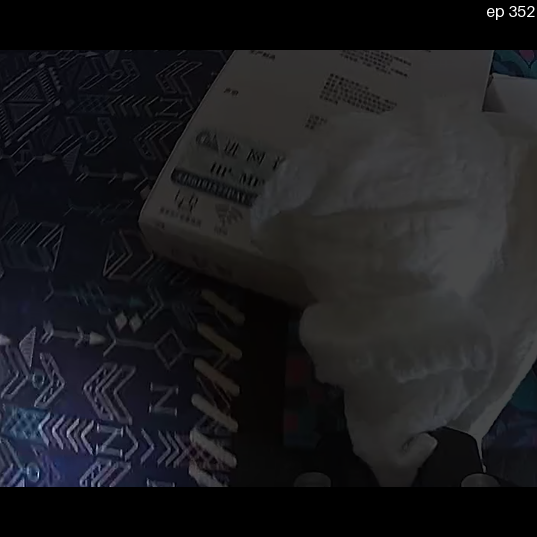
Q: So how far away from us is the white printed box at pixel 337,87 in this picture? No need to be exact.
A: 118 mm
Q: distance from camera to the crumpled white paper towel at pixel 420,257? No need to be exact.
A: 83 mm
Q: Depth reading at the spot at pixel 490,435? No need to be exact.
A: 120 mm
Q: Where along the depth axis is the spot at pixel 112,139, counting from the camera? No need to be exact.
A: 147 mm
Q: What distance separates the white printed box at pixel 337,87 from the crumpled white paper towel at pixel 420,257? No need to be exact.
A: 59 mm
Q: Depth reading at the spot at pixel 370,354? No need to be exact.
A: 85 mm
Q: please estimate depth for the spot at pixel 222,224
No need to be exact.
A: 105 mm
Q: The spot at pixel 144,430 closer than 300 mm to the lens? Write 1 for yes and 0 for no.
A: 1
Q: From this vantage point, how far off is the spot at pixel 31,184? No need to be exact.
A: 142 mm
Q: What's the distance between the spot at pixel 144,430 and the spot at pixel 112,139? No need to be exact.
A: 90 mm
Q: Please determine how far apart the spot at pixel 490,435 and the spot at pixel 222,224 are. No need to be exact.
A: 95 mm
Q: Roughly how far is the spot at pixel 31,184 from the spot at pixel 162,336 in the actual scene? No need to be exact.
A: 69 mm
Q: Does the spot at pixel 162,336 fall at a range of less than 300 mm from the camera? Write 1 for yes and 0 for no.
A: 1
